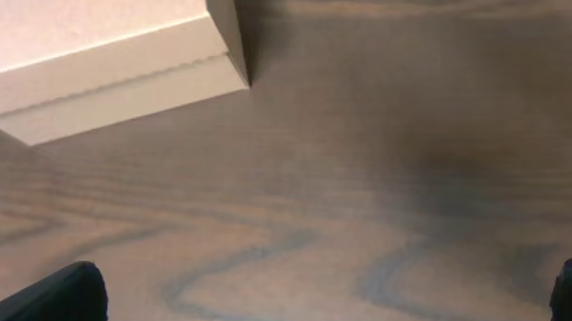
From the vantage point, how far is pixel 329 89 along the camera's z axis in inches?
14.25

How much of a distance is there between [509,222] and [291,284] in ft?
0.50

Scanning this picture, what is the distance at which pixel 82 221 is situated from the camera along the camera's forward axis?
36.8 centimetres

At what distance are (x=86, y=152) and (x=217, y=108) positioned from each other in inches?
4.39

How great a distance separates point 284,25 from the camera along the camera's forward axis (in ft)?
1.28

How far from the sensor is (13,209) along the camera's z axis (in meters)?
0.38

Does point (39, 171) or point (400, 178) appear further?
point (39, 171)

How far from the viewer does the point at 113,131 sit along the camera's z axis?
390mm

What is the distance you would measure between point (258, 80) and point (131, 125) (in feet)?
0.36

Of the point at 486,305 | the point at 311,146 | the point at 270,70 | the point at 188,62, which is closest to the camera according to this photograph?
the point at 486,305

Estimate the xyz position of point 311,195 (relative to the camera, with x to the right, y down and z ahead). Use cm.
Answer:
(1.9, 2.5, 33.7)

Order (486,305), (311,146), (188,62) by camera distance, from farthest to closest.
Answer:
(311,146), (188,62), (486,305)

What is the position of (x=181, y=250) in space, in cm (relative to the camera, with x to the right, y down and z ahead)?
(-7.4, 6.3, 34.4)

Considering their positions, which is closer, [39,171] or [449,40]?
[449,40]

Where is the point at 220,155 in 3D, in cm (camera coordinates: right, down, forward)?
(-4.9, -0.4, 36.2)

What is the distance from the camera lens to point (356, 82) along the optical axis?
1.177ft

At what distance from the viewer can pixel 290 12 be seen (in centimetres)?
39.4

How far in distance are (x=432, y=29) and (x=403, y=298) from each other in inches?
8.17

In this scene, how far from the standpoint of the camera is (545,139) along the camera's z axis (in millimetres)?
313

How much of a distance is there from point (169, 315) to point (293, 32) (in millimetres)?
236

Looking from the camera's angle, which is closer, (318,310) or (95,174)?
(318,310)

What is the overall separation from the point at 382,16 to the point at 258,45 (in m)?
0.11

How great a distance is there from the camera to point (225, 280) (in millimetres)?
330
